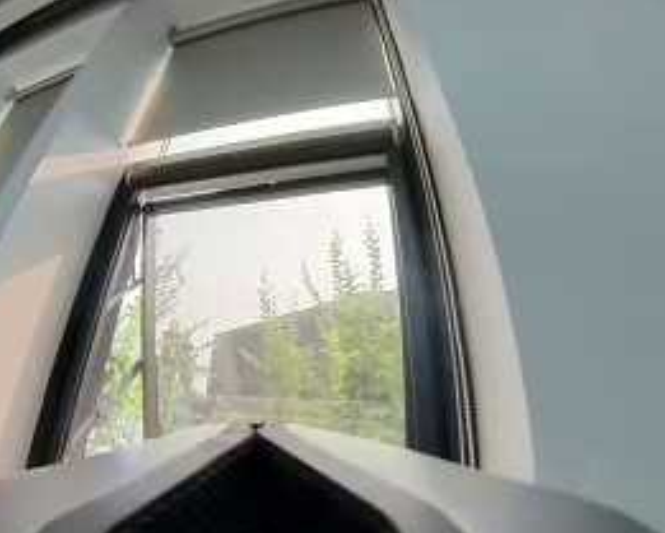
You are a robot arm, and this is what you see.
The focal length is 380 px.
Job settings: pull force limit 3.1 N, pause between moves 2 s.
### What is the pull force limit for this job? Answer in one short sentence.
The pull force limit is 3.1 N.

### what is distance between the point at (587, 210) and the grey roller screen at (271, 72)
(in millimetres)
The distance is about 881 mm.

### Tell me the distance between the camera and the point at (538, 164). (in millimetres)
Around 432 mm.

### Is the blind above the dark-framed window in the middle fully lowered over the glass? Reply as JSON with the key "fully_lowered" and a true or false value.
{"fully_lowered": false}

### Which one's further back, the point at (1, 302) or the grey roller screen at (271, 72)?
Probably the grey roller screen at (271, 72).

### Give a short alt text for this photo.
Looking up at a dark-framed window

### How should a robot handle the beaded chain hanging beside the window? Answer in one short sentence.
Pull it gently and steadily, without jerking or tangling it.

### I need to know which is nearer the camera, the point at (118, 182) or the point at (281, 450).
Going with the point at (281, 450).

